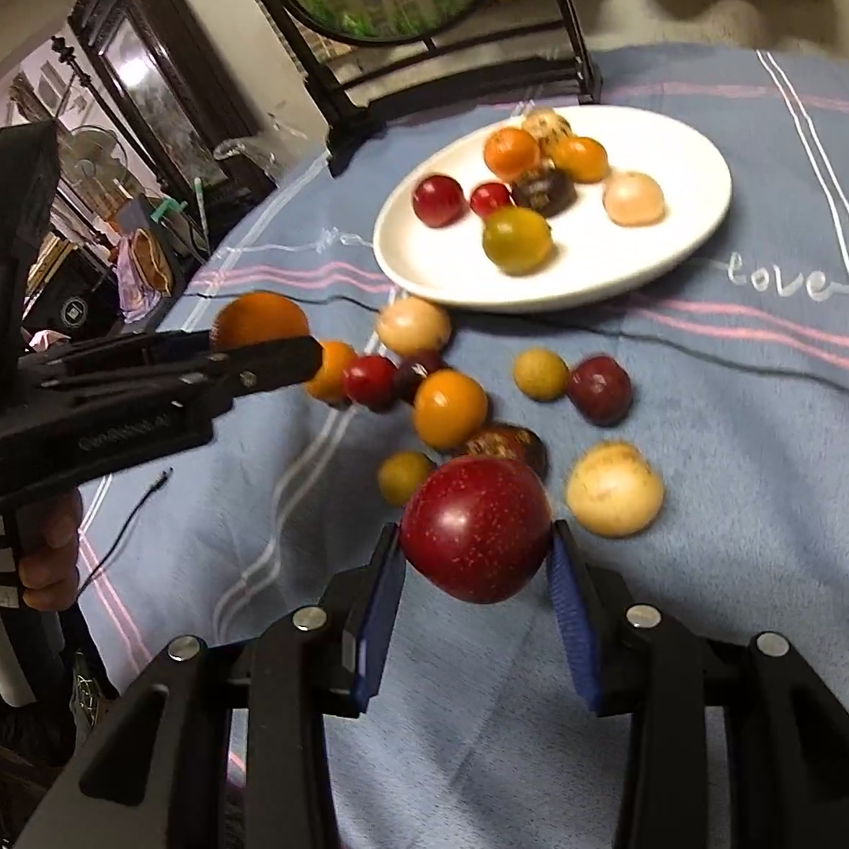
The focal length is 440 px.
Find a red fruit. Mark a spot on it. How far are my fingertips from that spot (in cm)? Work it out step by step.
Where the fingertips would meet: at (482, 543), depth ≈ 12.9 cm
Red fruit: at (476, 527), depth ≈ 9.9 cm
Ahead = object depth − fingertip depth = 9.9 − 12.9 = -3.0 cm
Right of the fingertips ≈ -0.2 cm
Down from the fingertips ≈ -1.2 cm
Distance = √(ahead² + right² + down²) = √((-3.0)² + (-0.2)² + (-1.2)²) = 3.2 cm
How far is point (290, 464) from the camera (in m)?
0.260
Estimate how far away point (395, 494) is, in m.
0.207
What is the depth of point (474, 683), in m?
0.161
